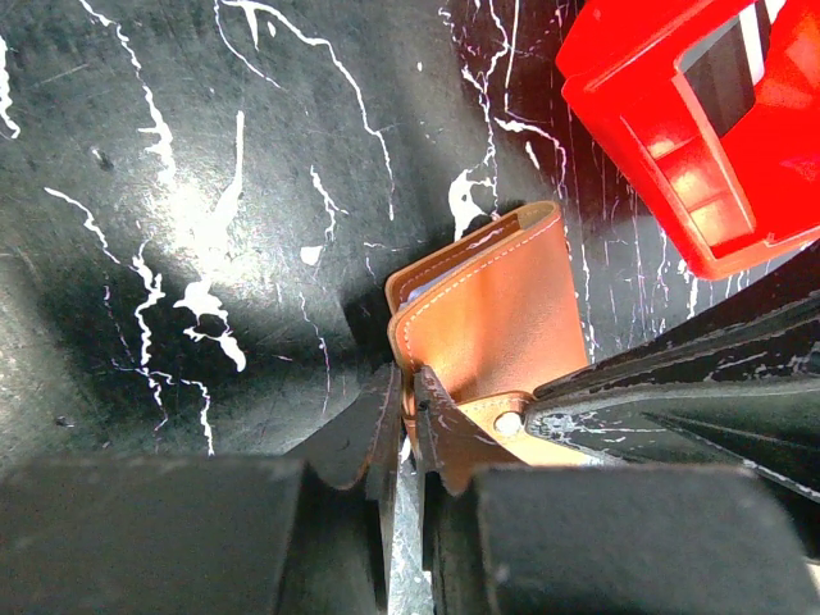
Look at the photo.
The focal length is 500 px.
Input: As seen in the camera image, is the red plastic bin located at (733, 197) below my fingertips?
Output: Nope.
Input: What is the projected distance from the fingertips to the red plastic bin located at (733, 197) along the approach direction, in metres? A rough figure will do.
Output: Approx. 0.07 m.
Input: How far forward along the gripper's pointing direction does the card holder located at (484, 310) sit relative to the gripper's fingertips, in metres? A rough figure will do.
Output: 0.02 m or so.
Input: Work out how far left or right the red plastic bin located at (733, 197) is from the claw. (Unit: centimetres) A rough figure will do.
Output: Around 12 cm right.
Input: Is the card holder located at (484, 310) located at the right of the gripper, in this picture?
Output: Yep
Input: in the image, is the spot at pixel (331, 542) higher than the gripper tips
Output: Nope.
